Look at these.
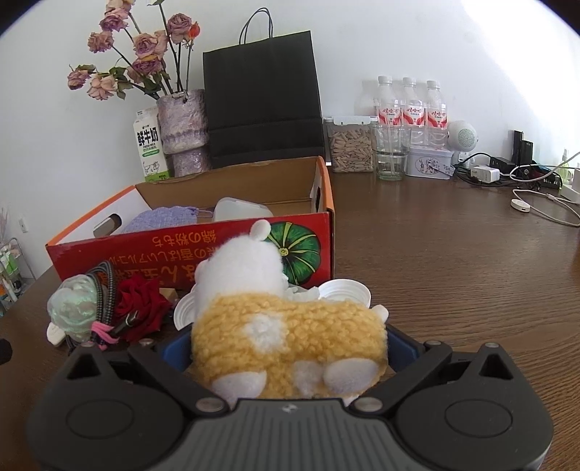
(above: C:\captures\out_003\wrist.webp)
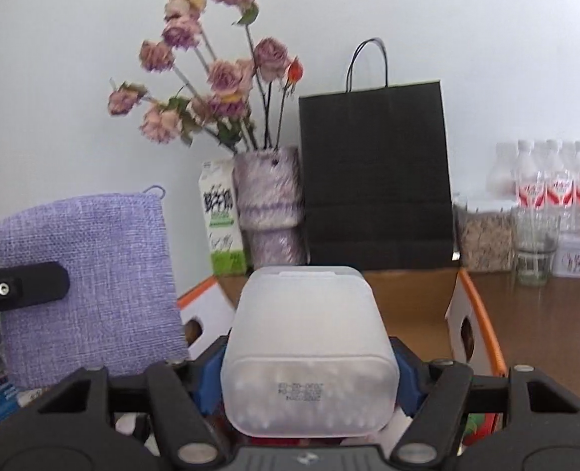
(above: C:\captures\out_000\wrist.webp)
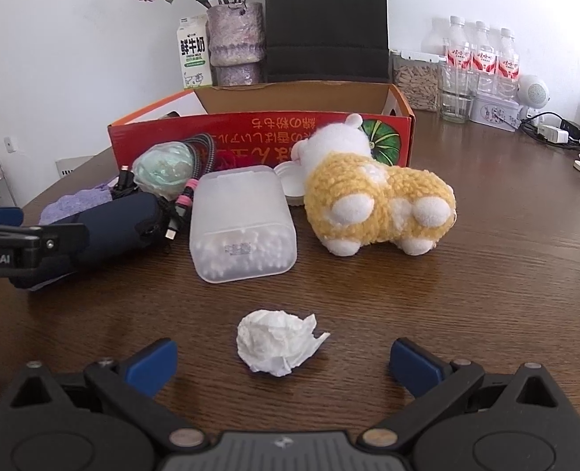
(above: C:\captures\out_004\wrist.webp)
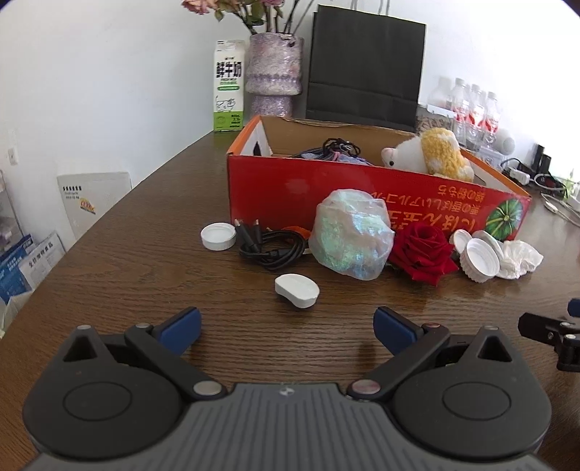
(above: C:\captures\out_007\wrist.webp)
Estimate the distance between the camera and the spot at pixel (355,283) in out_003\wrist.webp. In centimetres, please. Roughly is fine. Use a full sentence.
The distance between the lens and the spot at pixel (355,283) in out_003\wrist.webp is 20 cm.

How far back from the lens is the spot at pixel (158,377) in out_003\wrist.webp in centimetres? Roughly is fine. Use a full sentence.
From the lens, the spot at pixel (158,377) in out_003\wrist.webp is about 6 cm away.

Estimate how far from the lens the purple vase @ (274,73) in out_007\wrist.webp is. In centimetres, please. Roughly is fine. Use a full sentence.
The camera depth at the purple vase @ (274,73) in out_007\wrist.webp is 50 cm.

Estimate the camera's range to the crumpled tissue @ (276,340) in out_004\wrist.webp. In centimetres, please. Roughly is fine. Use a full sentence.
The crumpled tissue @ (276,340) in out_004\wrist.webp sits 14 cm from the camera.

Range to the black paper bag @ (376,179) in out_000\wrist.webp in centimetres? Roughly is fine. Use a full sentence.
The camera depth at the black paper bag @ (376,179) in out_000\wrist.webp is 61 cm.

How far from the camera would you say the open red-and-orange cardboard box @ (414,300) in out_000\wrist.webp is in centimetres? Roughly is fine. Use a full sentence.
The distance between the lens and the open red-and-orange cardboard box @ (414,300) in out_000\wrist.webp is 44 cm.

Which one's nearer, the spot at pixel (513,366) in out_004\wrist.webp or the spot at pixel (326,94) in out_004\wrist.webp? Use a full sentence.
Of the spot at pixel (326,94) in out_004\wrist.webp and the spot at pixel (513,366) in out_004\wrist.webp, the one nearer the lens is the spot at pixel (513,366) in out_004\wrist.webp.

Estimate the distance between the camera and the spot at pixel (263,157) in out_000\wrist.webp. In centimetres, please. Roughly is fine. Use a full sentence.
The estimated depth of the spot at pixel (263,157) in out_000\wrist.webp from the camera is 66 cm.

